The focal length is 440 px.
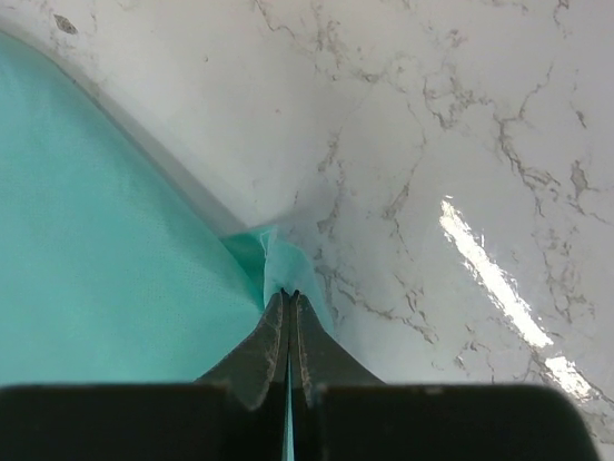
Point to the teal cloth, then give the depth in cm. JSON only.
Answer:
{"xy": [76, 221], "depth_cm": 19.5}

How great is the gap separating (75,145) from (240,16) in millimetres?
91

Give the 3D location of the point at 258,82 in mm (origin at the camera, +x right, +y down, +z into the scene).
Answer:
(-20, -61, 182)

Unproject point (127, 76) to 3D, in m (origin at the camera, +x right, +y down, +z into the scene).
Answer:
(-0.081, -0.069, 0.194)

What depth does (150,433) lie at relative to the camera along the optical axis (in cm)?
3.1

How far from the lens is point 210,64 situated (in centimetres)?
18.6

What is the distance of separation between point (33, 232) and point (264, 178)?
114mm

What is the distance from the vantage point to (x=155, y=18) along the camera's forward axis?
0.189 m

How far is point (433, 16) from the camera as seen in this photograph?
0.167 metres

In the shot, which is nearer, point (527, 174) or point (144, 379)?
point (527, 174)

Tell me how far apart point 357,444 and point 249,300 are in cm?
15.6

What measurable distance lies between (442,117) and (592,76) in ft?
0.172

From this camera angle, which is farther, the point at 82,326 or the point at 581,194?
the point at 82,326

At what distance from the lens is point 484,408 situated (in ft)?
0.107

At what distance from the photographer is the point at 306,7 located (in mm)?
176

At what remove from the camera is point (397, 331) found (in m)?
0.180

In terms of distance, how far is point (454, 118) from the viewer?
0.168 m

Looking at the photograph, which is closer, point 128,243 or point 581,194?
point 581,194
